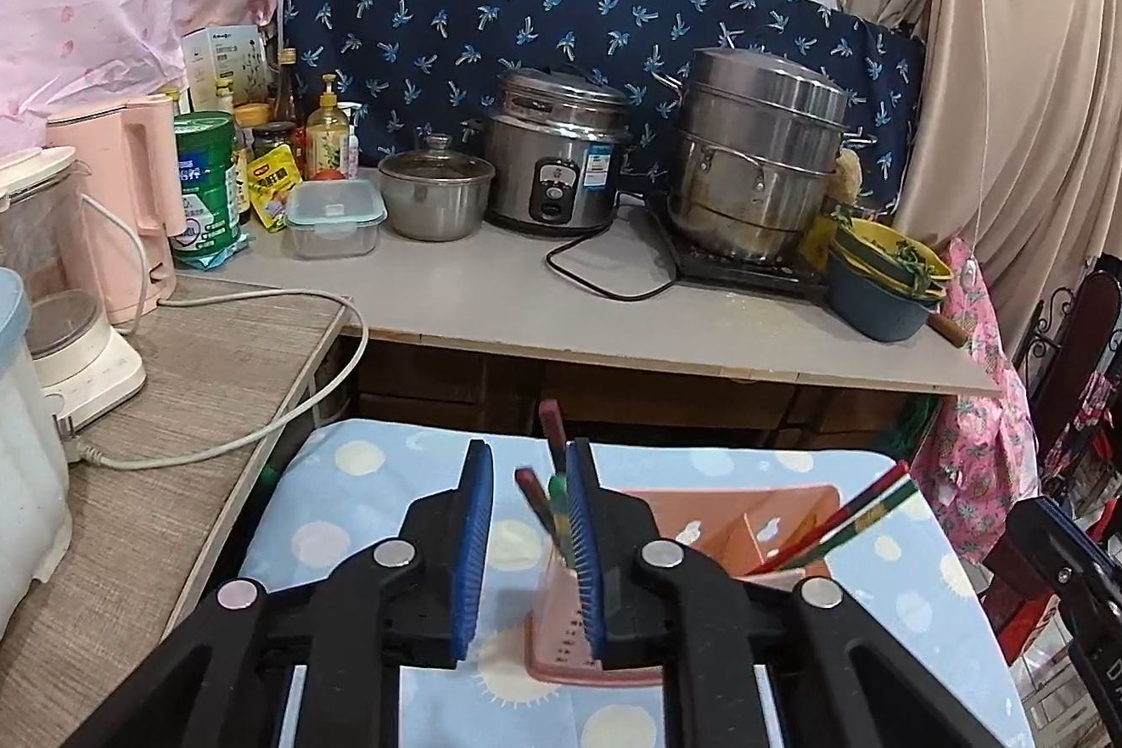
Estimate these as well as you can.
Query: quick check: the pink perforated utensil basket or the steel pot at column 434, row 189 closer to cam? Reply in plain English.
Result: The pink perforated utensil basket is closer to the camera.
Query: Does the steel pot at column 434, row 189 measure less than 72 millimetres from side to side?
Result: no
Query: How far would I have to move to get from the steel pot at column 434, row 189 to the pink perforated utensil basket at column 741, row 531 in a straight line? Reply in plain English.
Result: Best guess: 637 millimetres.
